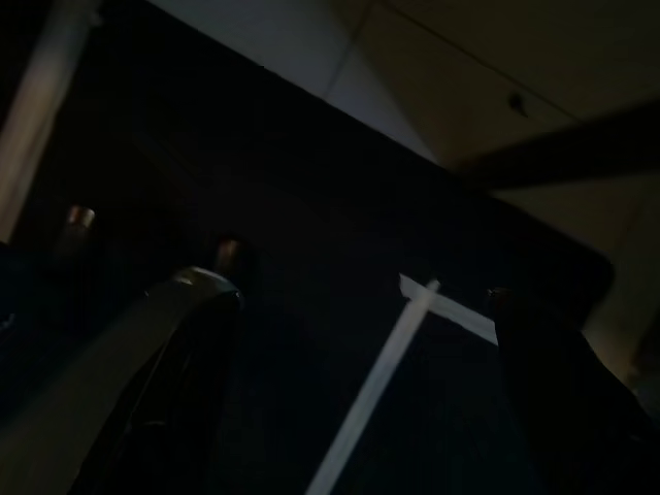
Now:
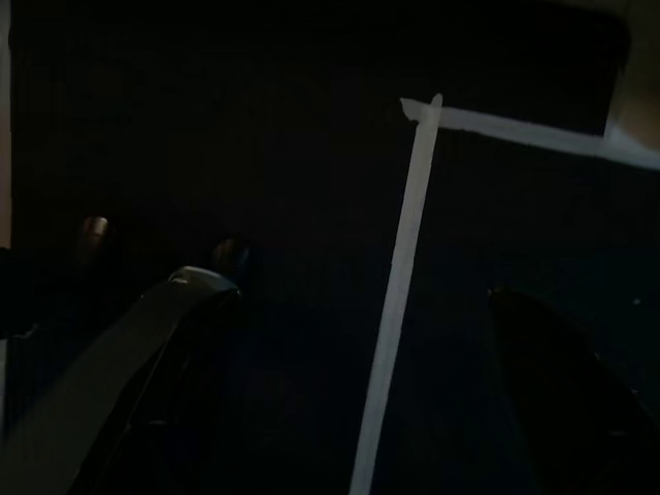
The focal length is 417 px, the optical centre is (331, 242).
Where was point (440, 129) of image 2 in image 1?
[429, 312]
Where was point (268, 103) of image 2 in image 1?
[279, 245]
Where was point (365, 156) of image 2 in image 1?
[353, 316]
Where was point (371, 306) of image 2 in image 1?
[317, 453]
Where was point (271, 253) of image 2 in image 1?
[238, 380]
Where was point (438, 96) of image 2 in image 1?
[435, 282]
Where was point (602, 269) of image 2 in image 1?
[536, 474]
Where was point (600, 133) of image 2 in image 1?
hidden
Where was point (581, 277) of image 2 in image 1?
[514, 476]
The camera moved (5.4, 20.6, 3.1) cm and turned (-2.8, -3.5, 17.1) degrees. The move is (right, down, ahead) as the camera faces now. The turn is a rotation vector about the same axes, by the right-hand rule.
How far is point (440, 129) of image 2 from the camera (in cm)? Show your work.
Same point in image 1: (429, 312)
Lens distortion: small
With the camera's turn undone = (429, 312) rotated by (2.8, 3.5, -17.1) degrees = (469, 257)
Shift in y = 257 - 129 = 128 px
Pixels from centre = 257 - 242 = 15 px
Depth = (focal length · move down - pixels from centre · move ahead) / shift = (417 · 20.6 - 15 · 3.1) / 128 = (8590.2 - 46.5) / 128 = 8543.7 / 128 = 66.7 cm
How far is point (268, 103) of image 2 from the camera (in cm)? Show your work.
Same point in image 1: (279, 245)
Lens distortion: small
With the camera's turn undone = (279, 245) rotated by (2.8, 3.5, -17.1) degrees = (304, 236)
Shift in y = 236 - 103 = 133 px
Pixels from centre = 236 - 242 = -6 px
Depth = (focal length · move down - pixels from centre · move ahead) / shift = (417 · 20.6 - (-6) · 3.1) / 133 = (8590.2 - (-18.6)) / 133 = 8608.8 / 133 = 64.7 cm
